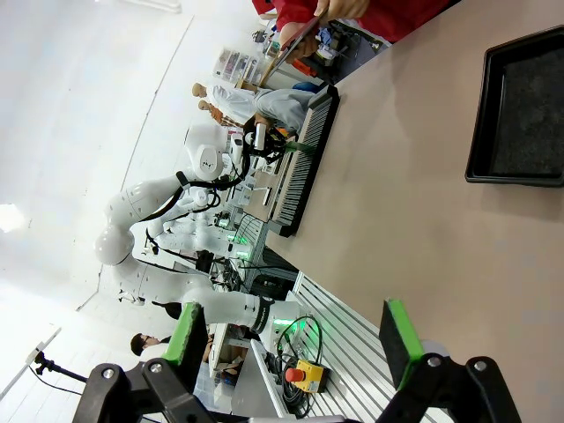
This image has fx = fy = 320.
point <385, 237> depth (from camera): 49.2 cm.
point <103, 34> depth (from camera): 402.1 cm.
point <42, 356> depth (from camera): 48.4 cm.
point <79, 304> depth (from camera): 398.1 cm.
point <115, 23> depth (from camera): 403.5 cm.
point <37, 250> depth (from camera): 423.5 cm.
